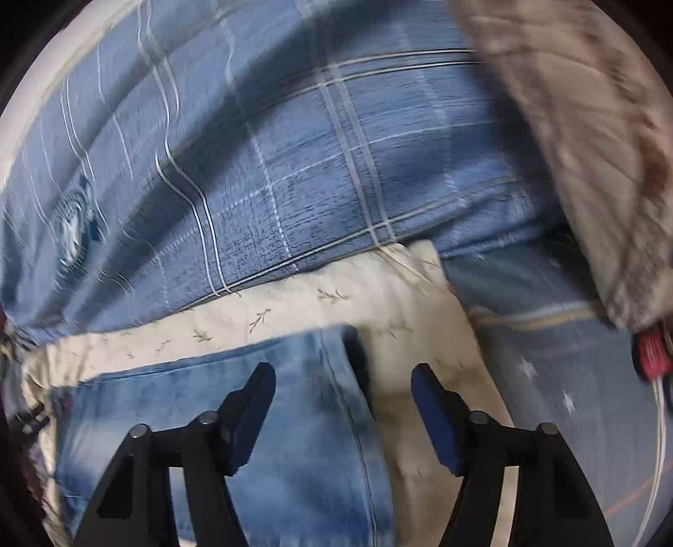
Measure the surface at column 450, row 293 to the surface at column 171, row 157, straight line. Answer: About 0.25 metres
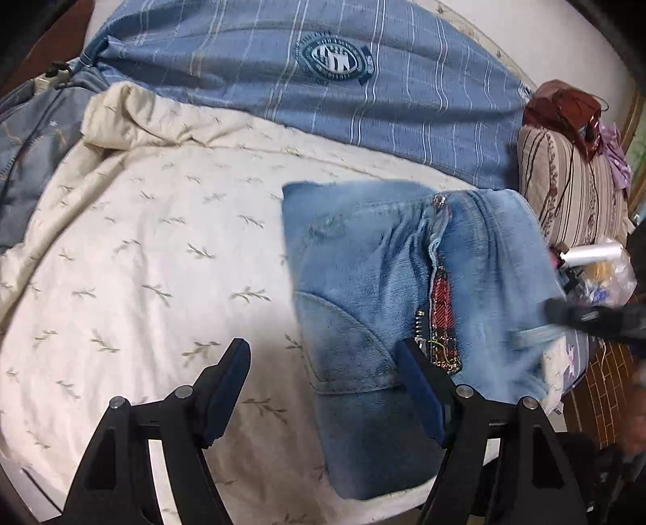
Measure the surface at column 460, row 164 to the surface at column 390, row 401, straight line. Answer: About 0.54 metres
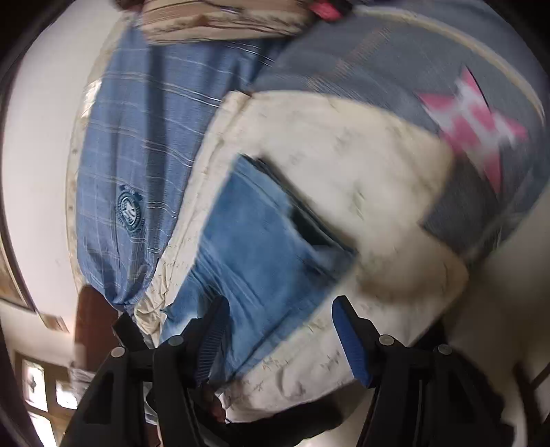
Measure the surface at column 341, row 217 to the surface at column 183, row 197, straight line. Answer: About 0.47 metres
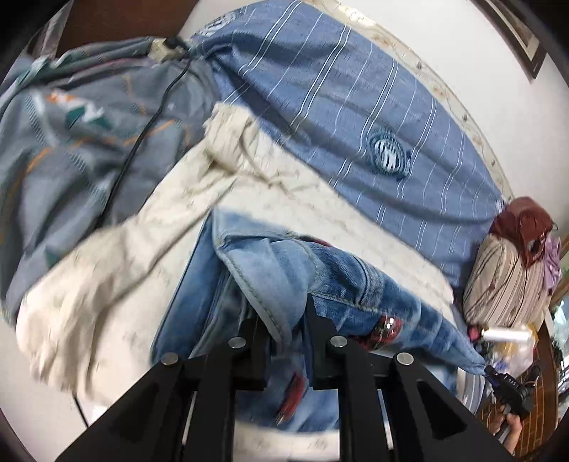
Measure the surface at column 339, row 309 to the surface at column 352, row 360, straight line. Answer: About 0.05 metres
